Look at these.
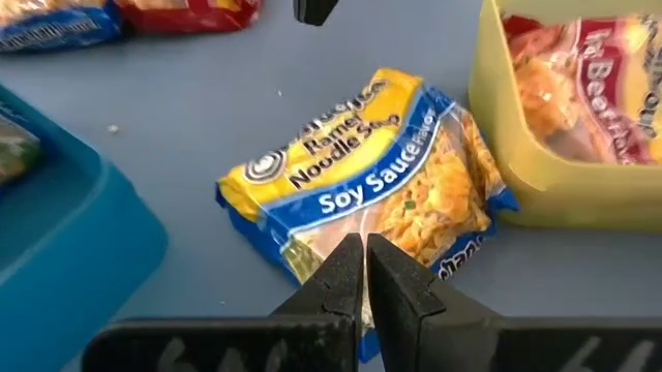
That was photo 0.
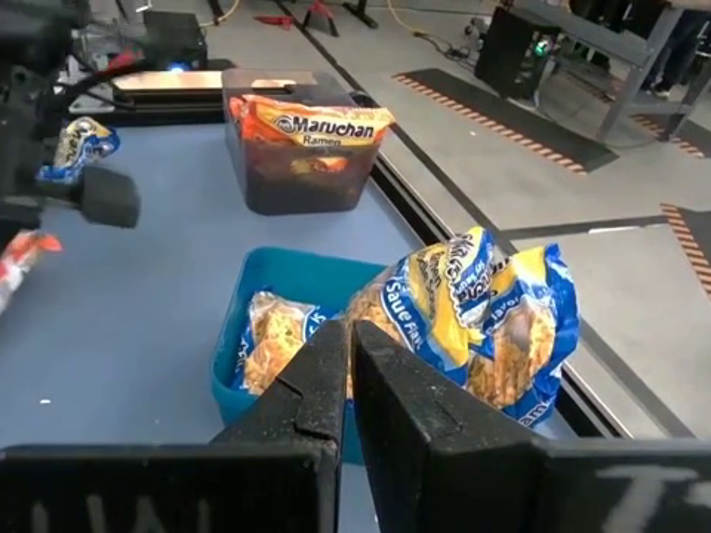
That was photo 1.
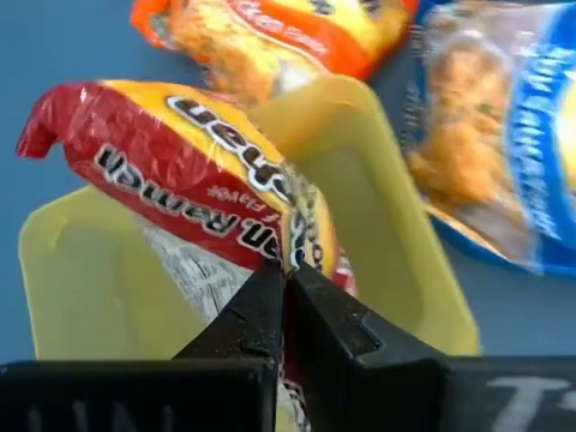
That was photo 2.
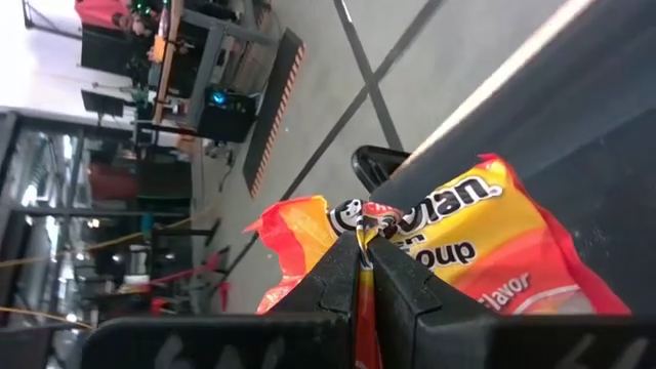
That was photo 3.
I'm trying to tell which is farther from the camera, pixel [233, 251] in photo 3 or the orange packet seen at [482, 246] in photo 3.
Pixel [233, 251] in photo 3.
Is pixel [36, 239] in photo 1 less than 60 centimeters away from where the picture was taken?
Yes.
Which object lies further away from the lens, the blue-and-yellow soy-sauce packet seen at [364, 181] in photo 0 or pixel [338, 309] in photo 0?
The blue-and-yellow soy-sauce packet seen at [364, 181] in photo 0.
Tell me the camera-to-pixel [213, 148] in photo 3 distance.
386.6 centimeters.
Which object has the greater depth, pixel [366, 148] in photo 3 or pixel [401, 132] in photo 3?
Pixel [401, 132] in photo 3.
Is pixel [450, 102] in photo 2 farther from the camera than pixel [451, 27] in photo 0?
No.
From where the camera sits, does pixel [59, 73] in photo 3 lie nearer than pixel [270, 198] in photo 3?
No.
